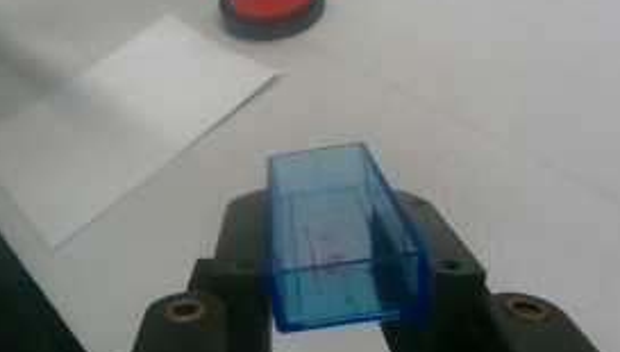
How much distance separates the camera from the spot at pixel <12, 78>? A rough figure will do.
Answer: Roughly 315 mm
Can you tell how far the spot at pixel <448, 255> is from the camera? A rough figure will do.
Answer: Roughly 79 mm
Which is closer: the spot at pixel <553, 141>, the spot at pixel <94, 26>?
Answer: The spot at pixel <553, 141>
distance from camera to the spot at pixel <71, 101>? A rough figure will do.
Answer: Roughly 294 mm
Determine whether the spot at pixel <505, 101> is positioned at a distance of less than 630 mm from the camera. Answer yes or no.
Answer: Yes
